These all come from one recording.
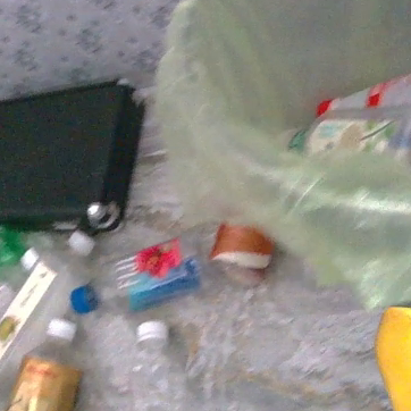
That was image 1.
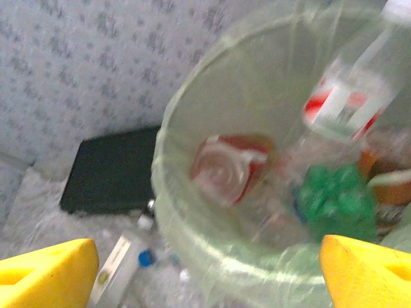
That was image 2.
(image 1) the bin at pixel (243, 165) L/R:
Right.
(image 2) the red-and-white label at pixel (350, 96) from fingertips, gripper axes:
4.9 inches right, then 1.0 inches up, then 5.8 inches forward.
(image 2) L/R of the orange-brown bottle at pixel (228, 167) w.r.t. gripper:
Right.
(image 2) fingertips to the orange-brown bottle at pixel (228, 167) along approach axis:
6.2 inches.
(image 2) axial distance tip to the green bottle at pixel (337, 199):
3.8 inches.
